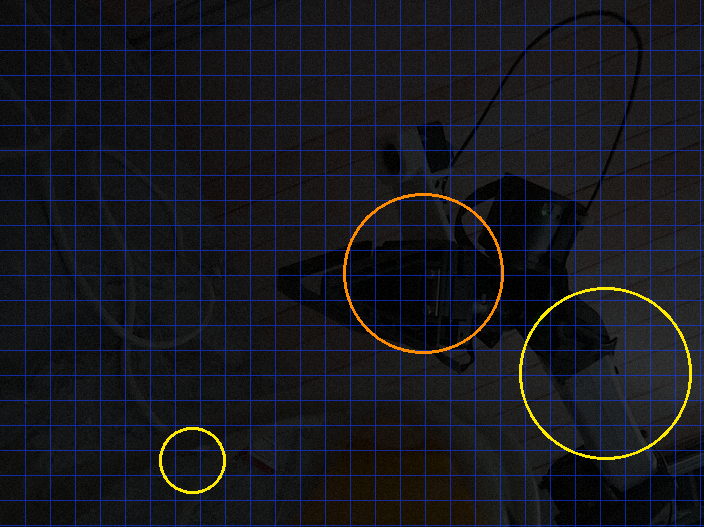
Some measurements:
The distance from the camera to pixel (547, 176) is 0.686 m.
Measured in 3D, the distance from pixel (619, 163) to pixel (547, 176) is 0.137 m.
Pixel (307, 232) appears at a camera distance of 0.727 m.
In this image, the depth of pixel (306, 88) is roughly 0.689 m.
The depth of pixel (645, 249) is 0.693 m.
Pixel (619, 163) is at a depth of 0.674 m.
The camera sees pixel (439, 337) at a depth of 0.258 m.
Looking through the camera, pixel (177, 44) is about 0.688 m away.
